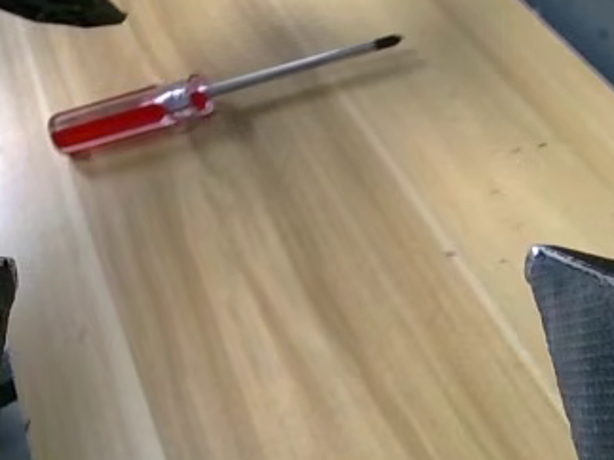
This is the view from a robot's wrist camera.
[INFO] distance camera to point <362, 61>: 37.0 centimetres
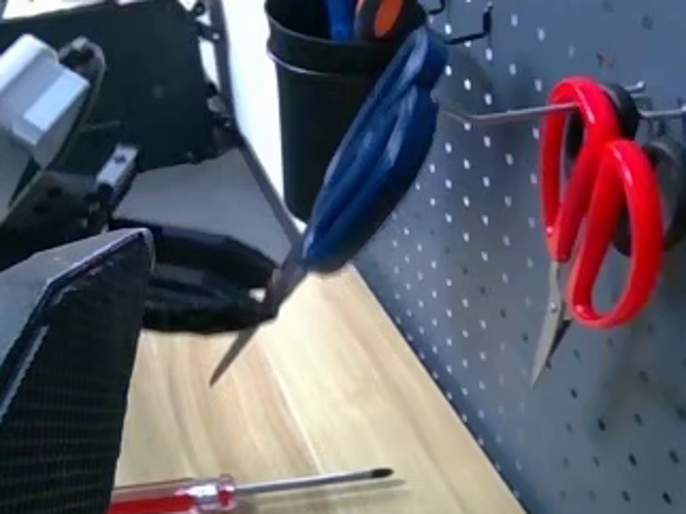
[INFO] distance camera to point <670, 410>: 33.4 centimetres
